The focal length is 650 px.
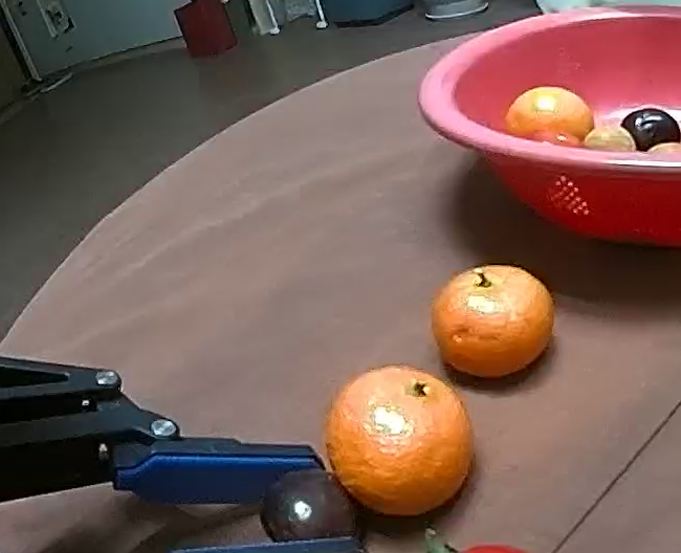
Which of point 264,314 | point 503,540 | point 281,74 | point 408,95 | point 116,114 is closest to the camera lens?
point 503,540

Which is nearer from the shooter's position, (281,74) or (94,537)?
(94,537)

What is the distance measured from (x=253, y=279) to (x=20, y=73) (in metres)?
5.63

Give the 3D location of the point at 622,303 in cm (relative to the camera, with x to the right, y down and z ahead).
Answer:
(9.6, 0.7, 20.6)

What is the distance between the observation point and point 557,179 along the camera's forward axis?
0.687ft

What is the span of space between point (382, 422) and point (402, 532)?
3.4cm

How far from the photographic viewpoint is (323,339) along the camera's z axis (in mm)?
241

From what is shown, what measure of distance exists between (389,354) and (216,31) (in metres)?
3.11

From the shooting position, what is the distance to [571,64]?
1.023 feet

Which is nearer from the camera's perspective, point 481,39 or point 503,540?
point 503,540

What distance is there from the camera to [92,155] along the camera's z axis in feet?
8.00

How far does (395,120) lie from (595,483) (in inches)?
11.27

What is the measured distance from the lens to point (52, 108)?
12.355 ft

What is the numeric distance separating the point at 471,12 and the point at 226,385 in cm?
232.5

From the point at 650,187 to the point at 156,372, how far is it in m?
0.20

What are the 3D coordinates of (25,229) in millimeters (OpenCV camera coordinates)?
(-1135, -229, 2127)

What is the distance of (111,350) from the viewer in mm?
293

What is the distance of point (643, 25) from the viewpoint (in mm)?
299

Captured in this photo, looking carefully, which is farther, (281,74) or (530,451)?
(281,74)

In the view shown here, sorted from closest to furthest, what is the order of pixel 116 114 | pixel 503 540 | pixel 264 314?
1. pixel 503 540
2. pixel 264 314
3. pixel 116 114

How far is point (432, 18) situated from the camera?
233.5 cm

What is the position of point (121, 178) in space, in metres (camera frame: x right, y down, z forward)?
(-0.734, -0.353, 2.053)

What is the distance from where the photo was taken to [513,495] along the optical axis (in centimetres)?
16.0
